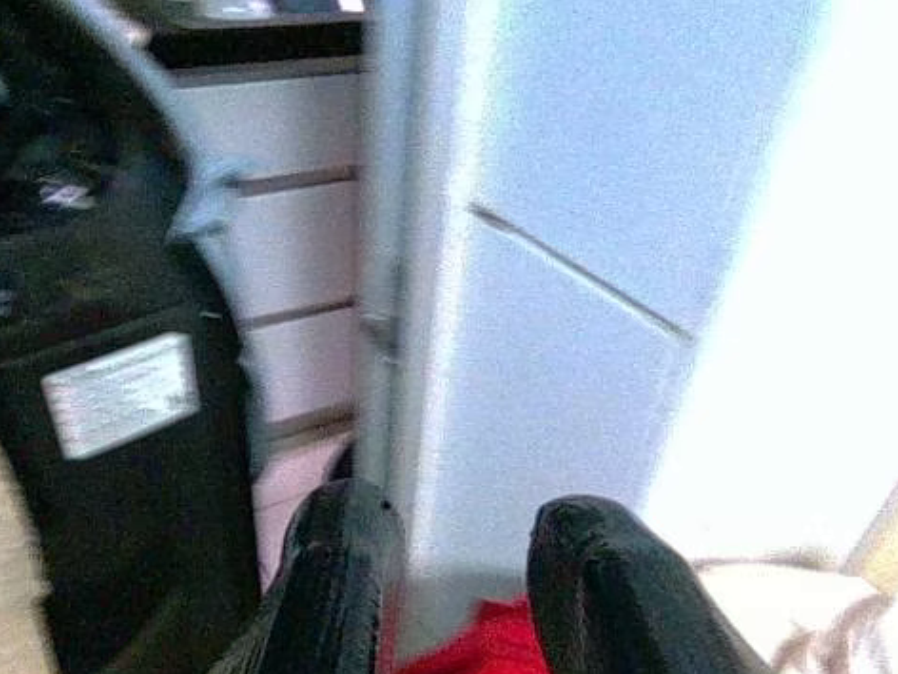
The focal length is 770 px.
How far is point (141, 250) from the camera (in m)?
0.35
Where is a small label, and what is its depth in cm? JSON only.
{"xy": [111, 398], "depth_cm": 37.2}
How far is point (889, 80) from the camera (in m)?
0.20
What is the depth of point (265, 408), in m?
0.46
